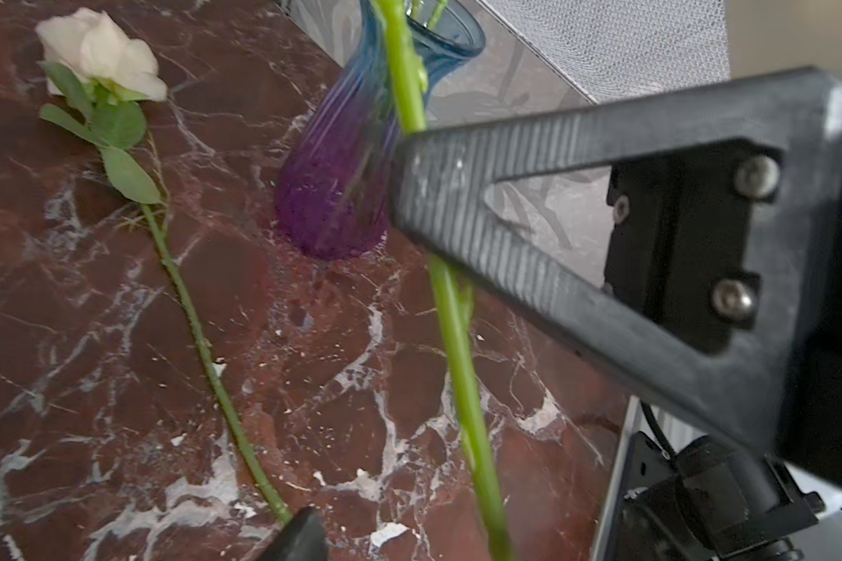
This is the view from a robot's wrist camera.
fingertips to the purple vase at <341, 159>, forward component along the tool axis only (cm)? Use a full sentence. Along the tool axis, the purple vase at <341, 159> sits beyond the tool tip by 31.7 centimetres.
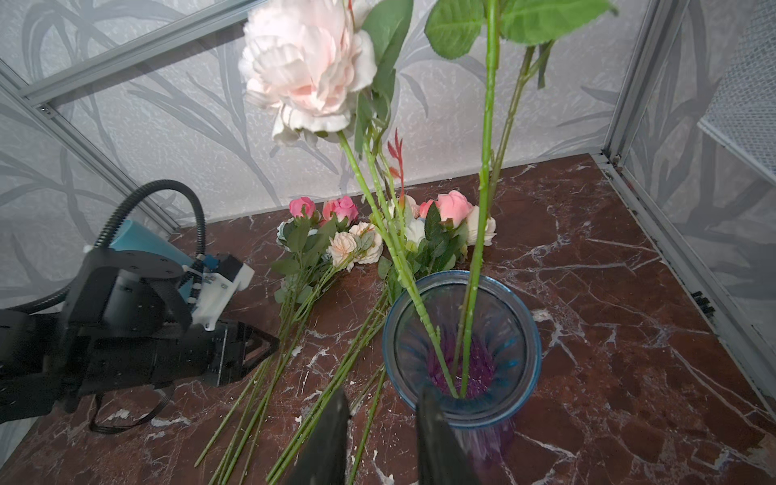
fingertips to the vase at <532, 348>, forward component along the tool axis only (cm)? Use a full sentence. Along the tool axis, the vase at <532, 348> sits beyond the tool tip by 6.0 centimetres.
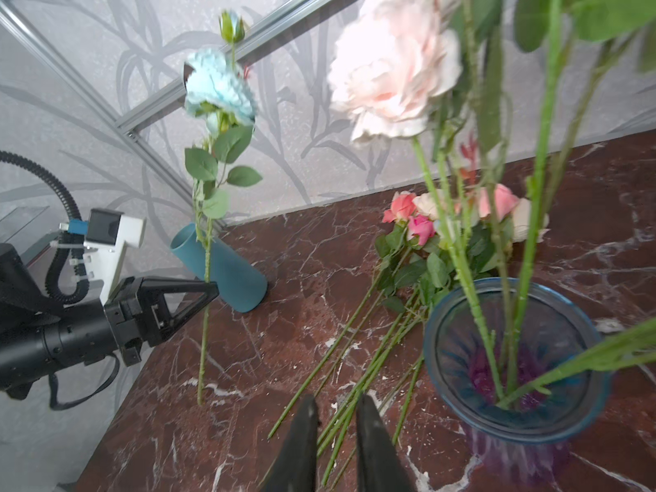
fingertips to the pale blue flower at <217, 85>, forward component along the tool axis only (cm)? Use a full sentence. Along the tool axis, the pale blue flower at <217, 85> sits beyond the tool tip by 26.5 centimetres.
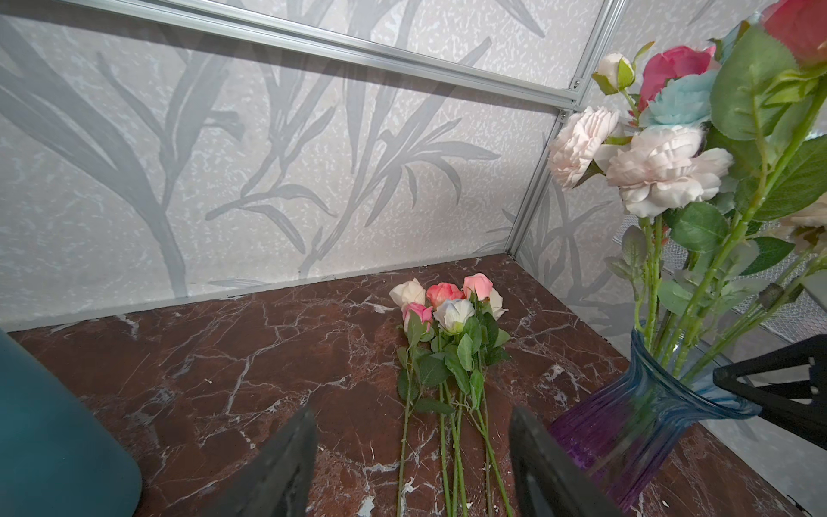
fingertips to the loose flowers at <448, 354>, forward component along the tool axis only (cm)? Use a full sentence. Along the tool axis, the loose flowers at <448, 354> sits beyond the tool tip by 29.2 centimetres.
